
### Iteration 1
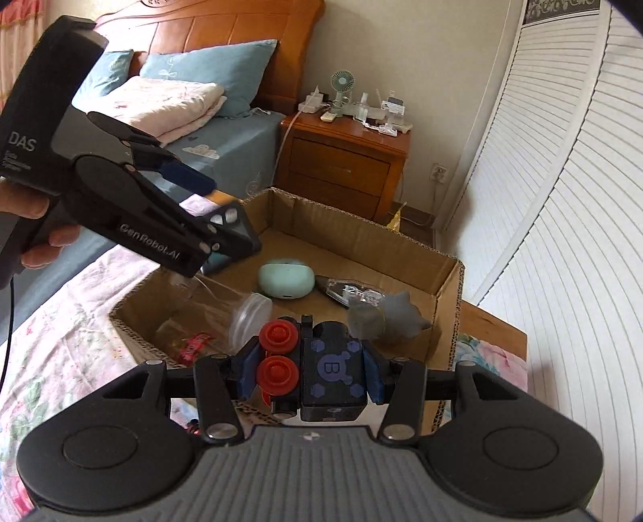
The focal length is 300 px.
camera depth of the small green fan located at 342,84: 103 centimetres

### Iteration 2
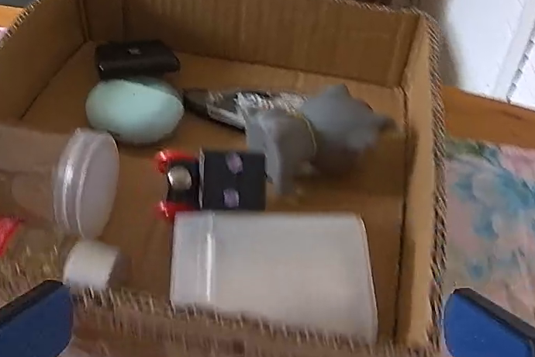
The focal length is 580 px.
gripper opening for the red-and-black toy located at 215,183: 3 centimetres
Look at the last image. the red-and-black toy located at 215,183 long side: 4 centimetres
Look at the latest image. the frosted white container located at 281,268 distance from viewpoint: 23 centimetres
